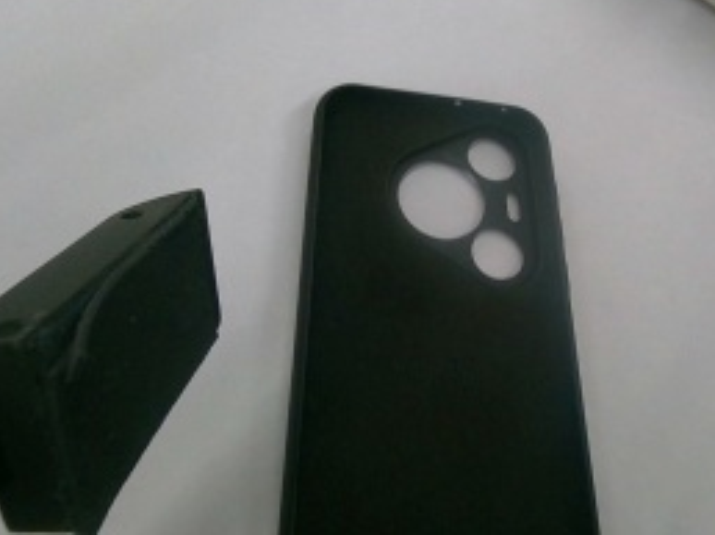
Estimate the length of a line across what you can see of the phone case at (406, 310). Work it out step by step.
Actual span ≈ 8.1 cm
Edges: (300, 310), (569, 310)
Span in the image = 569 − 300 = 269 px
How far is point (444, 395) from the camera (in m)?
0.165
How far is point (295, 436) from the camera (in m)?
0.148
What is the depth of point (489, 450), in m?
0.161
